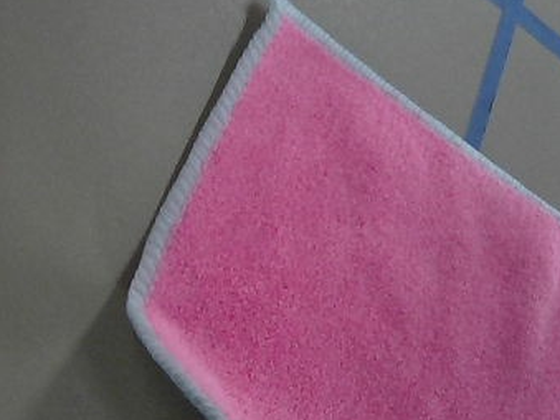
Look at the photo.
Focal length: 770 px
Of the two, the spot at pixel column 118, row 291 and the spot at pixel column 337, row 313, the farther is the spot at pixel column 337, row 313.
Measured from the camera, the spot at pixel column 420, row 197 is 30.8 centimetres away.
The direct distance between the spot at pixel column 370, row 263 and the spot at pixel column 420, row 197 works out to 3.6 centimetres.
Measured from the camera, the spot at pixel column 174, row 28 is 26.1 centimetres away.
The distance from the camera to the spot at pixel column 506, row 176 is 33.2 centimetres.
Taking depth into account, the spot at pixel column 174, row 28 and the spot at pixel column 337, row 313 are 11.8 centimetres apart.
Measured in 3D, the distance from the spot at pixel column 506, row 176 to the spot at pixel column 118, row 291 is 17.7 centimetres.
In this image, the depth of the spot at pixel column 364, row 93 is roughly 29.7 centimetres.
